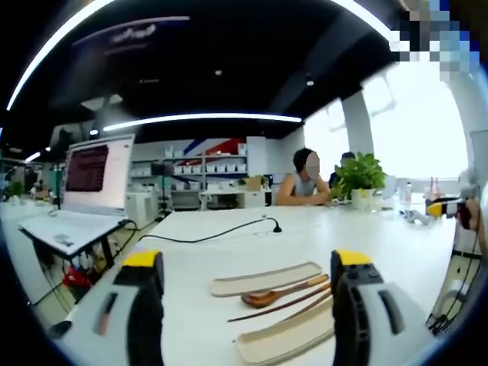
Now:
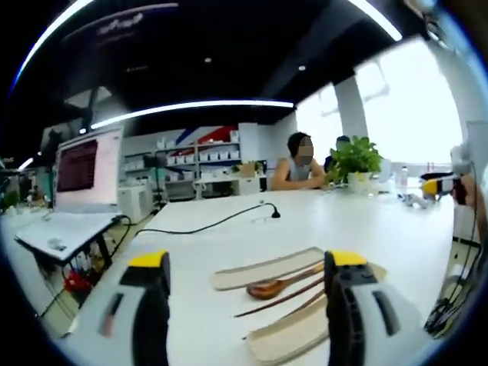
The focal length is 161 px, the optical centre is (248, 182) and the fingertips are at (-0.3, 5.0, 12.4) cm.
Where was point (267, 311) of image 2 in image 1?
[259, 318]
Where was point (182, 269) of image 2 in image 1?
[182, 275]
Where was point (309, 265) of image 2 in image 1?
[305, 278]
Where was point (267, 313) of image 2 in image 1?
[259, 320]
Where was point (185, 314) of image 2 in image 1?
[181, 315]
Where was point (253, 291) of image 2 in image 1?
[247, 299]
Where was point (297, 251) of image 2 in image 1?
[294, 265]
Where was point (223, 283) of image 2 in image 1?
[220, 290]
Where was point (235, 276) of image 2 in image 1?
[232, 284]
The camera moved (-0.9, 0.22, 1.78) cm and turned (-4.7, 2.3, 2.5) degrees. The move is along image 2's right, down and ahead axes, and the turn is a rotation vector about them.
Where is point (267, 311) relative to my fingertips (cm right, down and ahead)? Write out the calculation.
Match in image 1: (259, 318)
Lens distortion: too large to triangulate
Depth by eye: about 17.8 cm
Right of the camera: about 2.9 cm
Down from the camera: about 18.7 cm
From the fingertips = (right, down, depth) - fingertips = (2.9, 18.7, 17.8) - (-0.3, 5.0, 12.4) = (3.2, 13.7, 5.4) cm
Is that point where the fingertips would close? no
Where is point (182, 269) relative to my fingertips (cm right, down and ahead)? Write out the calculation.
Match in image 1: (182, 275)
Lens distortion: too large to triangulate
Depth by eye: about 29.1 cm
Right of the camera: about -14.2 cm
Down from the camera: about 18.8 cm
From the fingertips = (right, down, depth) - fingertips = (-14.2, 18.8, 29.1) - (-0.3, 5.0, 12.4) = (-13.9, 13.8, 16.7) cm
Is that point where the fingertips would close? no
